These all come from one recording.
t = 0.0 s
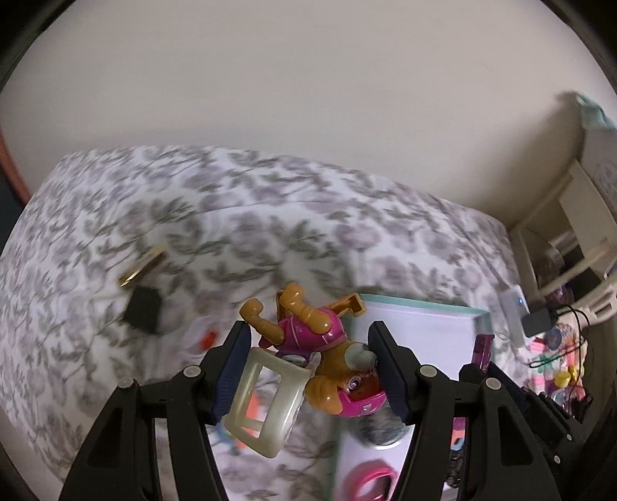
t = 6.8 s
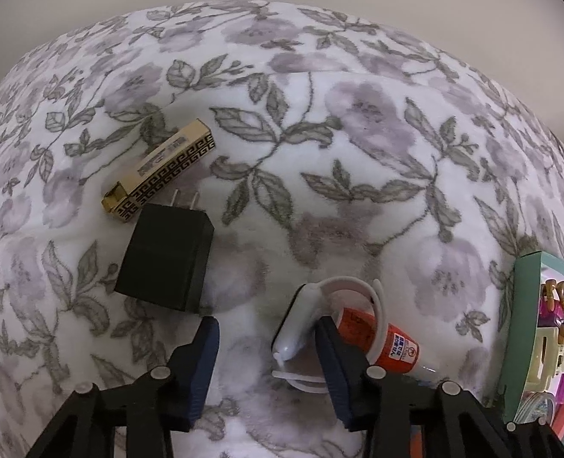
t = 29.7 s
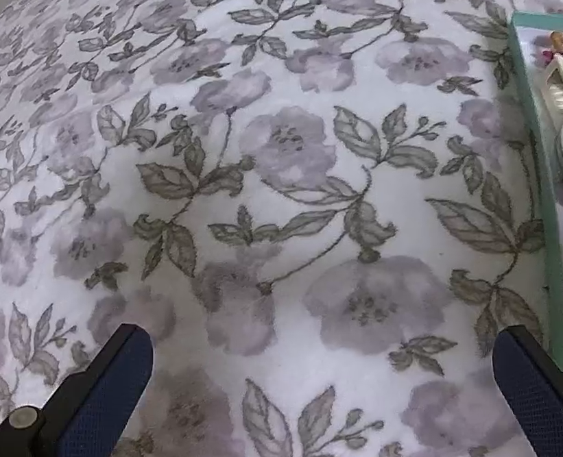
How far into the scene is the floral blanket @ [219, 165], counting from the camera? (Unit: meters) 0.30 meters
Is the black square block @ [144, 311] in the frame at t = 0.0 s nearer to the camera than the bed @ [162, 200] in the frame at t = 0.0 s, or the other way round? the black square block
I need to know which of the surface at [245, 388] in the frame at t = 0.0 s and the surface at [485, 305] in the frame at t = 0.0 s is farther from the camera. the surface at [485, 305] in the frame at t = 0.0 s
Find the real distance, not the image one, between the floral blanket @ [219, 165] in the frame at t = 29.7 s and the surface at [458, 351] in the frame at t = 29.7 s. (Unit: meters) 0.20 meters
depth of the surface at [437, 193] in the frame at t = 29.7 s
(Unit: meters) 0.25 meters
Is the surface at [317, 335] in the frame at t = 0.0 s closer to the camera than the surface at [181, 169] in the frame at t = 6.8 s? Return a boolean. true
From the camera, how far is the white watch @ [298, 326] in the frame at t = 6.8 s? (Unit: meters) 0.10 meters
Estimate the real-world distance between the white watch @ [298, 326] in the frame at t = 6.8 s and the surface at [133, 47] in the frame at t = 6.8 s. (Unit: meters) 0.33 meters
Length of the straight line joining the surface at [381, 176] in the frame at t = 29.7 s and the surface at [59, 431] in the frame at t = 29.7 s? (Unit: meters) 0.24 meters
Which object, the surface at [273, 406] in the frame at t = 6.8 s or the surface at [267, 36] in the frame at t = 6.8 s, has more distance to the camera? the surface at [267, 36] in the frame at t = 6.8 s
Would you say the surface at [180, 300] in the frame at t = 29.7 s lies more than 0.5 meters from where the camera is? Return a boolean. false
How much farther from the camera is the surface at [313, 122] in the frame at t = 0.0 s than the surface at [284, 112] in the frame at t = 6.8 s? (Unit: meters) 0.18 meters
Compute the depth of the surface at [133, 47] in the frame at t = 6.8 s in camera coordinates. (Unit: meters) 0.21 meters
